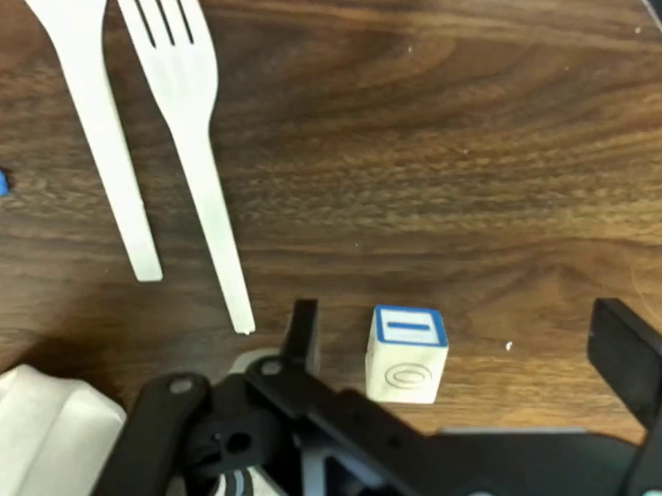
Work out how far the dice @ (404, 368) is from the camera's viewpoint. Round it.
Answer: 21 cm from the camera.
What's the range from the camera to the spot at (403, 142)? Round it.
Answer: It's about 19 cm away.
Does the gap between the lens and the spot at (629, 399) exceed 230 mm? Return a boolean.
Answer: false
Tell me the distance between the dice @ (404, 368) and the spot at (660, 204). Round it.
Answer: Estimated: 13 cm.
